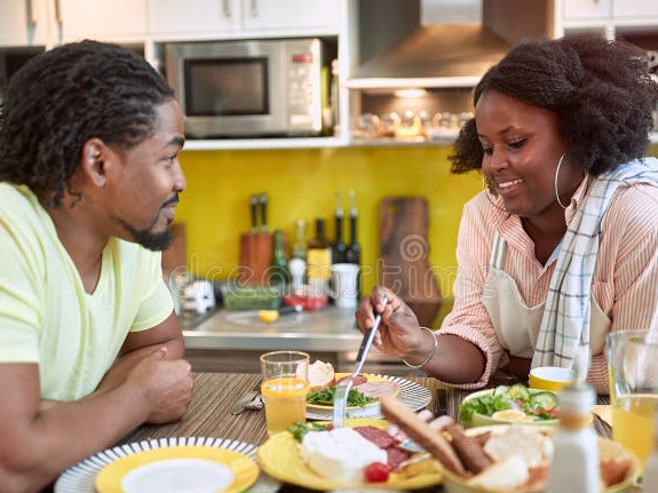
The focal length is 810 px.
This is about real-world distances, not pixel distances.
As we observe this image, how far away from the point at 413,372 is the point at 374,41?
147 cm

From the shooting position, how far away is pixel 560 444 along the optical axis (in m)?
0.76

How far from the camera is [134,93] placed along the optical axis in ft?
4.46

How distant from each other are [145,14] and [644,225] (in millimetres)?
2171

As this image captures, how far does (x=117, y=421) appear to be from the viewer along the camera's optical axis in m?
1.26

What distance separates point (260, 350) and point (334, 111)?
3.23 ft

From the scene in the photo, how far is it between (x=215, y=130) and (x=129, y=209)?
1797 mm

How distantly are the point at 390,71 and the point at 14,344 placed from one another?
2.22 m

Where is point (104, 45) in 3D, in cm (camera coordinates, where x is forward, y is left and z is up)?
(141, 39, 35)

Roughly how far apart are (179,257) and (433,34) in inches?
58.0

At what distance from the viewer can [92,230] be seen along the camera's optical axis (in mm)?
1427

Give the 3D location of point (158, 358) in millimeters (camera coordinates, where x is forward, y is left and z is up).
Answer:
(1492, 315, -208)

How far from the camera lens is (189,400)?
1495 mm

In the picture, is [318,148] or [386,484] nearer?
[386,484]

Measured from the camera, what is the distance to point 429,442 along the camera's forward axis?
1.00 m

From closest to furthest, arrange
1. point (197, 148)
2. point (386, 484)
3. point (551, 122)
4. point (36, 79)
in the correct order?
point (386, 484)
point (36, 79)
point (551, 122)
point (197, 148)

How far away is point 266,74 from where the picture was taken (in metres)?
3.10

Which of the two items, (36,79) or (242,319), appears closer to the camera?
(36,79)

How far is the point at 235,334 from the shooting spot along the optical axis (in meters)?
2.98

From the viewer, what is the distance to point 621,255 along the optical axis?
5.61 ft

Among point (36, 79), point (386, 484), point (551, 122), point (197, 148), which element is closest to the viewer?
point (386, 484)

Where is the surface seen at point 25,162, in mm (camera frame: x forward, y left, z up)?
(1343, 501, 138)

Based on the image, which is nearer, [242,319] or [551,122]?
[551,122]
